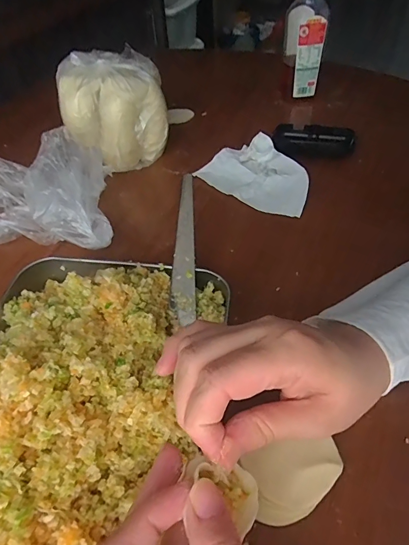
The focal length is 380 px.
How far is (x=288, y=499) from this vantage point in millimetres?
229

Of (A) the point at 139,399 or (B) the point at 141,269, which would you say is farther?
(B) the point at 141,269

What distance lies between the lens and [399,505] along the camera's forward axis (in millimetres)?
250

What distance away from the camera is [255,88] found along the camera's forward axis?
2.187 feet

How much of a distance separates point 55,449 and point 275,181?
38.9 cm

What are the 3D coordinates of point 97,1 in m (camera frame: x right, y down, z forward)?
(-0.295, -0.749, 1.052)

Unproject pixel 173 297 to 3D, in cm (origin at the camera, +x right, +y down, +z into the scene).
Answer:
(-2.7, 2.2, 32.6)

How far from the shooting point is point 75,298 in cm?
29.3

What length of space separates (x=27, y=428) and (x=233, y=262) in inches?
9.86

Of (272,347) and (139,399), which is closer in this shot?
(272,347)

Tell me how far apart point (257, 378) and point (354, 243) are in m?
0.28

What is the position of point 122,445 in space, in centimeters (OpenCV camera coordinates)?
(-5.3, 11.1, 24.6)

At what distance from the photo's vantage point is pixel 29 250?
437 millimetres

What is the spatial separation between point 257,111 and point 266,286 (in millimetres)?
416

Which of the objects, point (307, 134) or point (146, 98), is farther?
point (307, 134)

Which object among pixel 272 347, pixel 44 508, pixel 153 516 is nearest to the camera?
pixel 153 516

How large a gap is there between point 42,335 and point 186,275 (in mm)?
125

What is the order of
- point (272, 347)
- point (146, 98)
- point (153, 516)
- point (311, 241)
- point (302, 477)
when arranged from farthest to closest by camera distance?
point (146, 98) → point (311, 241) → point (302, 477) → point (272, 347) → point (153, 516)

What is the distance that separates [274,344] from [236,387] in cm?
2.9

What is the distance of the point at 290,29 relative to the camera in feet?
2.10

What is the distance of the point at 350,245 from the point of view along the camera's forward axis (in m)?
0.41

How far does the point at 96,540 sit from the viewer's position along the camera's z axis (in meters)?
0.21

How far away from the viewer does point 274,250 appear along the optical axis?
0.41m
